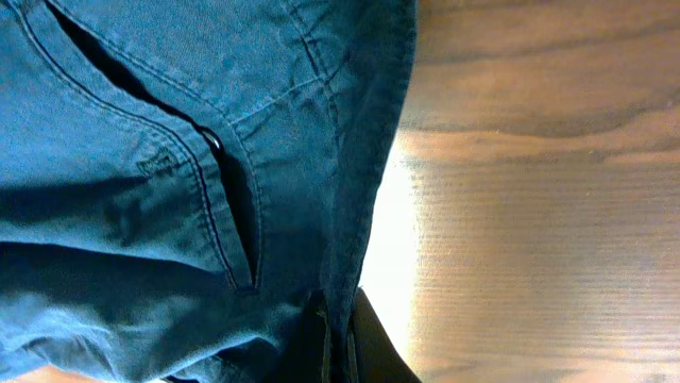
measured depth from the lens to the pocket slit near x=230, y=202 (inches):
6.9
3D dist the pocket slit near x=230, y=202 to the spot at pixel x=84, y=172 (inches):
3.1
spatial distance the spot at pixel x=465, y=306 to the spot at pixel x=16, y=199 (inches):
10.7
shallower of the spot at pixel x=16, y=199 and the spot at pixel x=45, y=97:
spot at pixel x=45, y=97
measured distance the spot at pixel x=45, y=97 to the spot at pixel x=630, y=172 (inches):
10.7
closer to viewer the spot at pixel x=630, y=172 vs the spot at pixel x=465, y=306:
spot at pixel x=630, y=172
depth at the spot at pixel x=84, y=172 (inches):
7.0
